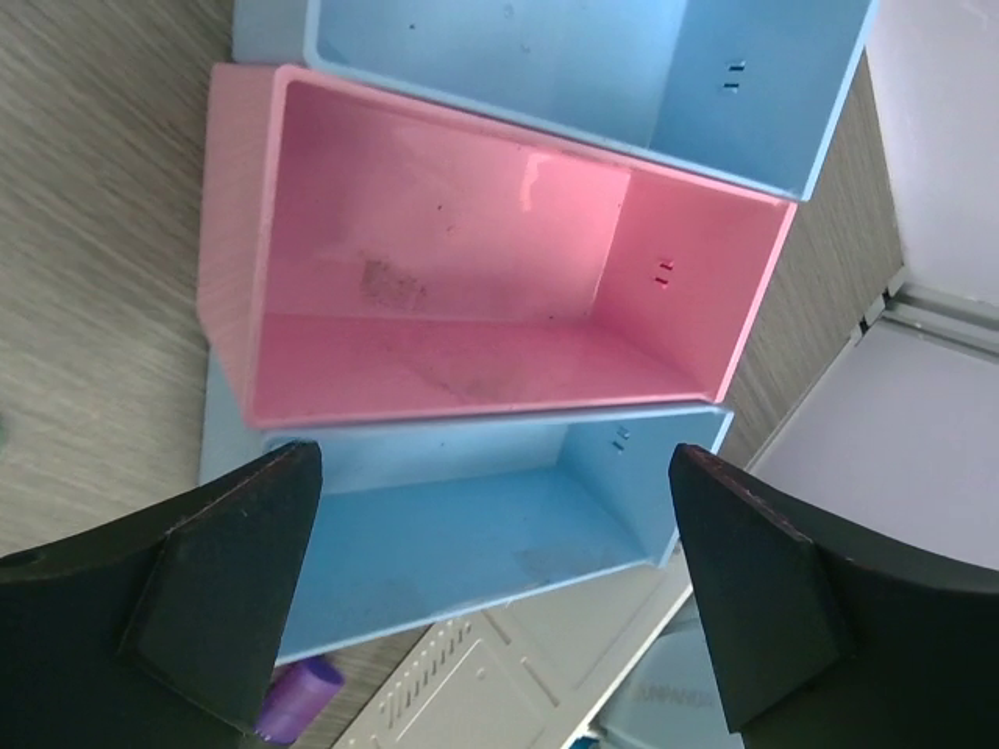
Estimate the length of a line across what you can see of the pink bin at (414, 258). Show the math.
Physical size ≈ 17.8 cm
Edge pixels: (201, 243), (770, 272)
Apparent size = sqrt((770 - 201)^2 + (272 - 243)^2) = 570 px
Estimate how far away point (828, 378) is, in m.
0.490
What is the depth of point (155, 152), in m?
0.162
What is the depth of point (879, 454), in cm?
45.9
